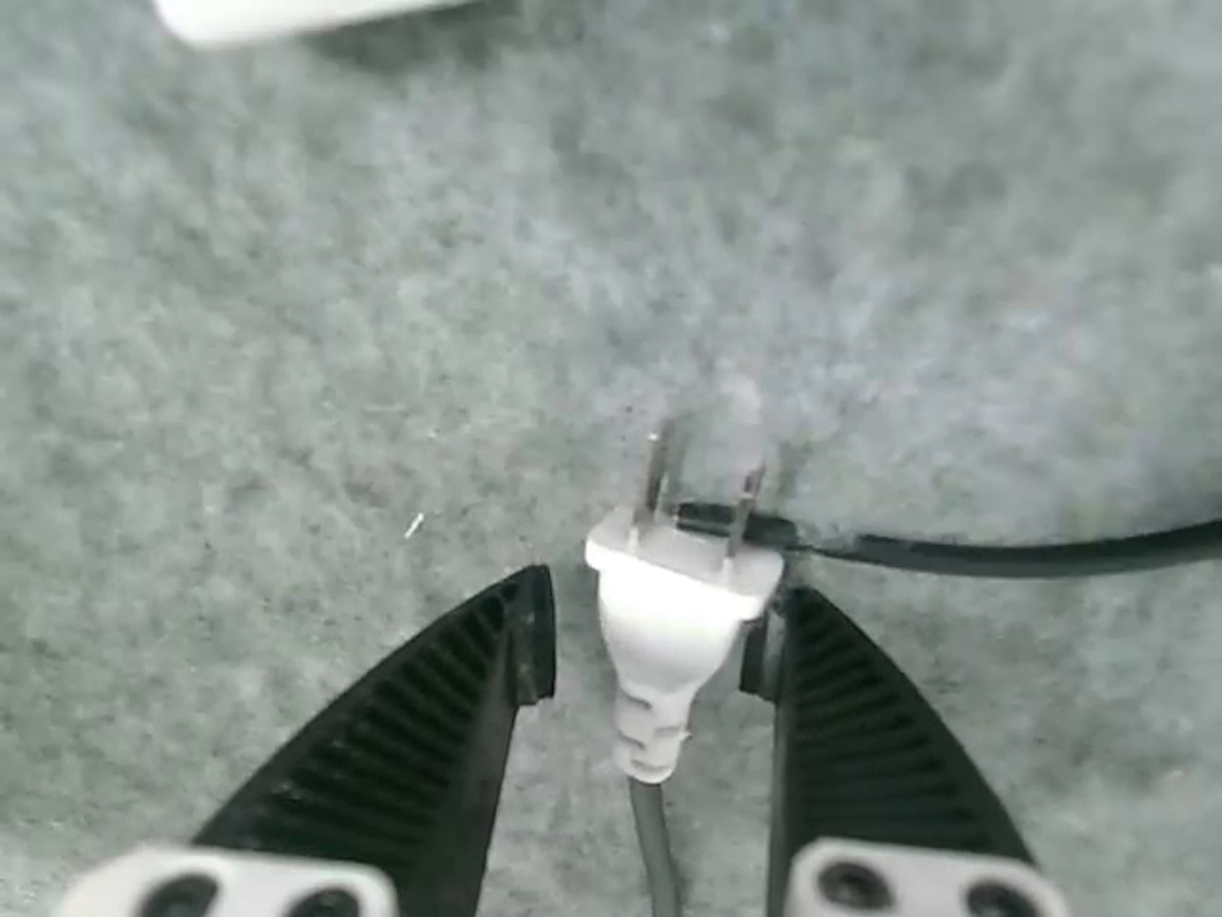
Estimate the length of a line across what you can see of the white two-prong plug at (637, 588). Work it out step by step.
Actual size ~ 2.2 cm
Opposite edges: (586, 559), (733, 643)
Apparent size = sqrt((733 - 586)**2 + (643 - 559)**2) = 169 px
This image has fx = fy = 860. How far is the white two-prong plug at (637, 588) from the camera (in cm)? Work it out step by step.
Distance from the camera = focal length * actual size / apparent size = 860 * 2.2 / 169 = 11.2 cm
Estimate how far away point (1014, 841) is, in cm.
7.6
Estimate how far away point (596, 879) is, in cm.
15.6
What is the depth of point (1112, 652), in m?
0.121
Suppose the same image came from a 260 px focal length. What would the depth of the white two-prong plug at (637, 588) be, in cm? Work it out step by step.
Distance from the camera = focal length * actual size / apparent size = 260 * 2.2 / 169 = 3.4 cm
